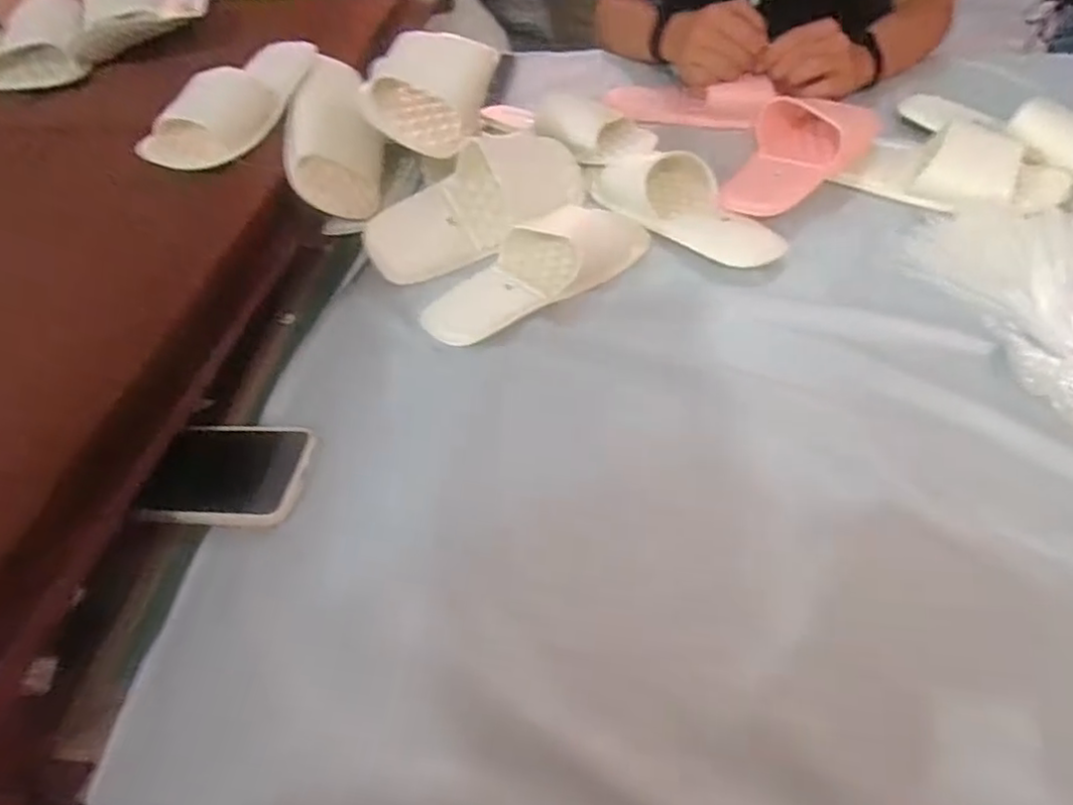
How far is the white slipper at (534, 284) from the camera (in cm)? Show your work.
Opposite edges: (421, 326), (638, 223)
Real span across the line of sight ≈ 21.3 cm
Span in pixels = √((638 - 421)² + (326 - 223)²) = 240 px
Focal length ≈ 680 px
Distance = focal length · real span / span in pixels = 680 · 21.3 / 240 = 60.4 cm
